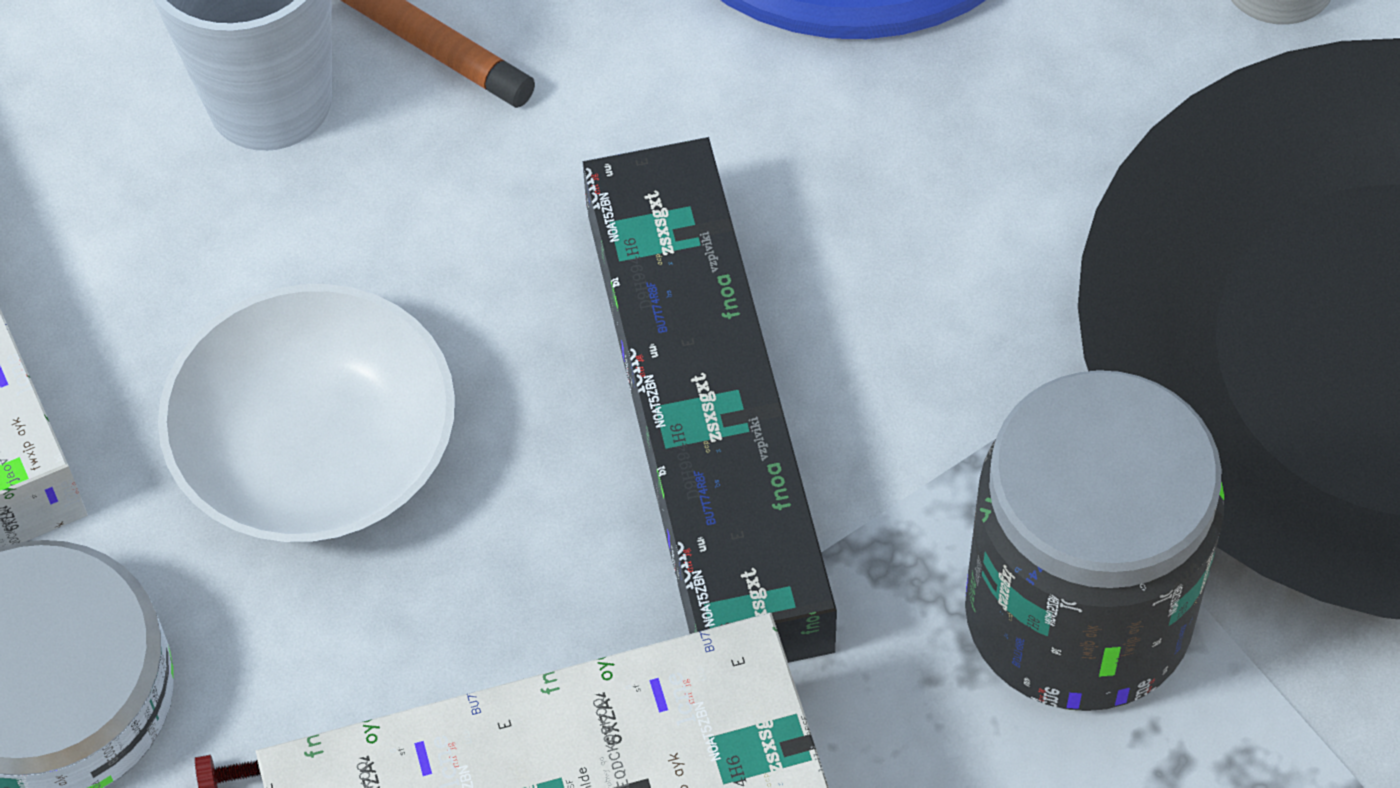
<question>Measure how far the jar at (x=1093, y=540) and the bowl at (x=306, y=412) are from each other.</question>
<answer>About 30.0 centimeters.</answer>
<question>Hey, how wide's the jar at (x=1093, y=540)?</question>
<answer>About 7.5 centimeters, judging by the image.</answer>
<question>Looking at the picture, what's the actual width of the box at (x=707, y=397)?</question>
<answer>I'd estimate 4.9 centimeters.</answer>
